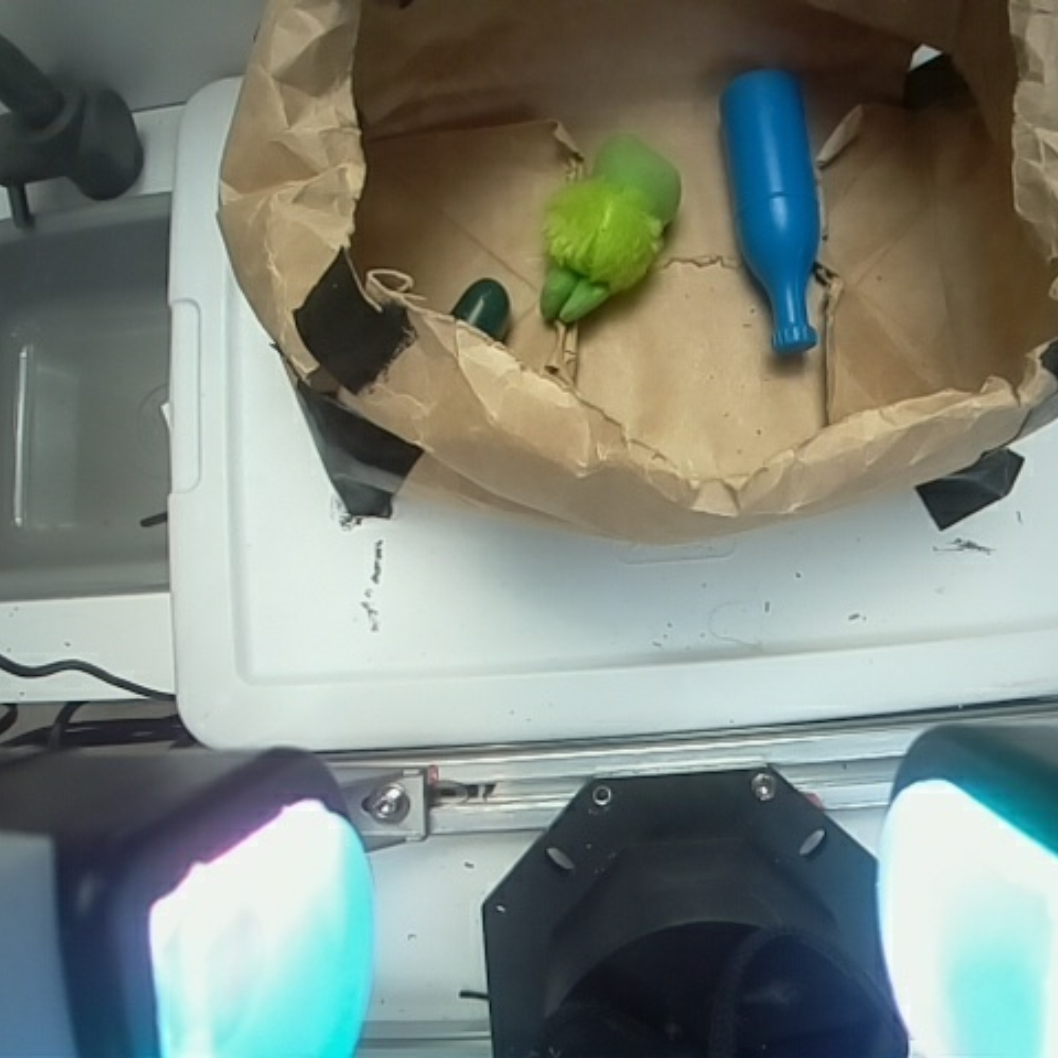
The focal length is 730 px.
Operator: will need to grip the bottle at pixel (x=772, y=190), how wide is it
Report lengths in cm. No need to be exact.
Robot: Just about 3 cm.
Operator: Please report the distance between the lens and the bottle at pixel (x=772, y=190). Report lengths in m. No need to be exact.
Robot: It's roughly 0.27 m from the lens.
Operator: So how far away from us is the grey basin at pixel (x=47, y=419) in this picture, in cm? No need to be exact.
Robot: About 38 cm.
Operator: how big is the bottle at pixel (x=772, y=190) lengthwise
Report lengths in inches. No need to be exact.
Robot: Around 4 in long.
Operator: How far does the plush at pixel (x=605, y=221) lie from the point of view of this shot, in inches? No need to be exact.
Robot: 11 in, roughly.
